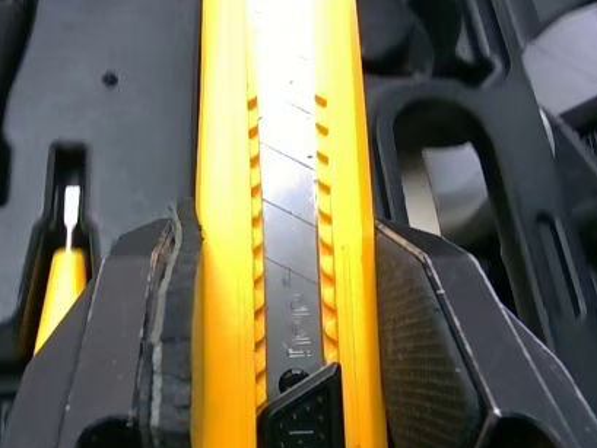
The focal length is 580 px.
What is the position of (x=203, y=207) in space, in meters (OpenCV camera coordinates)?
(-0.015, -0.003, 0.092)

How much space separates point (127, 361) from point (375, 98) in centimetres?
9.2

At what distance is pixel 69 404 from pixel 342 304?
4.6cm

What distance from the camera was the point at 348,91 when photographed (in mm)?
103

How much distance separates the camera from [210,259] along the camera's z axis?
87mm

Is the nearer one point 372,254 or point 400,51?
point 372,254

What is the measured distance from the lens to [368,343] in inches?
3.41

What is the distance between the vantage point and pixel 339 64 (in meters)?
0.102

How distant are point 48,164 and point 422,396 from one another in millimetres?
78

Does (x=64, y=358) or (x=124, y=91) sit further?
(x=124, y=91)

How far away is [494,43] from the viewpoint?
0.150 metres

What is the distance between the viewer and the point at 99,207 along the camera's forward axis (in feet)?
0.330

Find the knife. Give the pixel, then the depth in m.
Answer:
[282,272], 0.089 m

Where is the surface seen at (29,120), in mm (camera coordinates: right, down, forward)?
(-52, -20, 108)

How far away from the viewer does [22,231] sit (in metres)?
0.097

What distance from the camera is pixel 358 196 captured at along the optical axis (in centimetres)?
9.8

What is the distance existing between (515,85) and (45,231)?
113 mm

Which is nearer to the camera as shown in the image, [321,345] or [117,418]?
[117,418]
